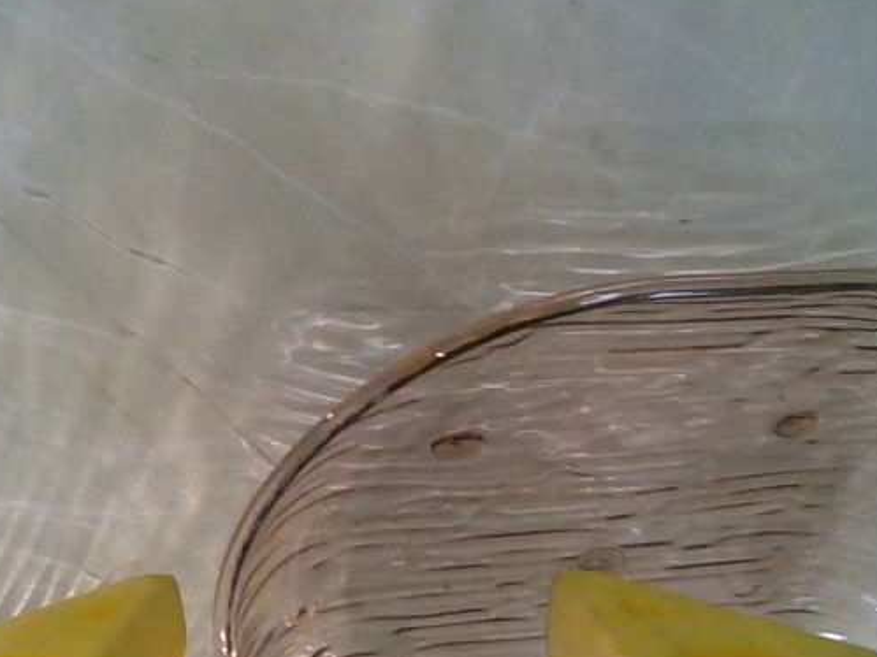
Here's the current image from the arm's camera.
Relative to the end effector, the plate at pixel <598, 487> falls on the right.
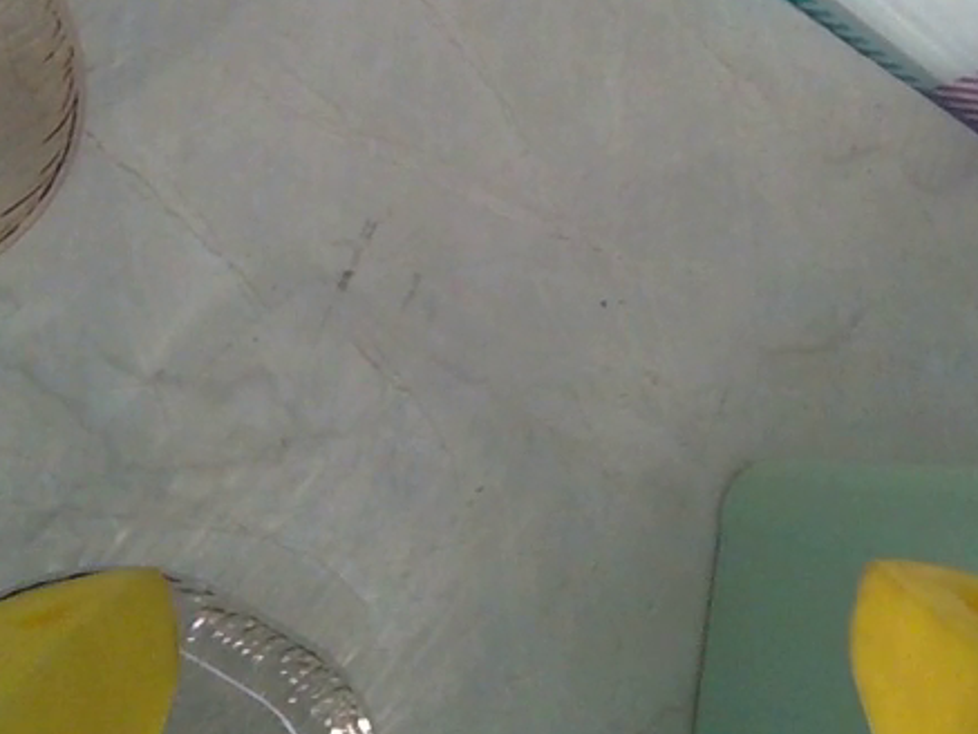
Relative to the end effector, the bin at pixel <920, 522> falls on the right.
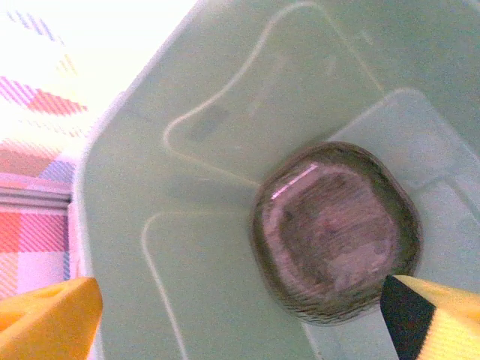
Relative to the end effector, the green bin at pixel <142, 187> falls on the left.
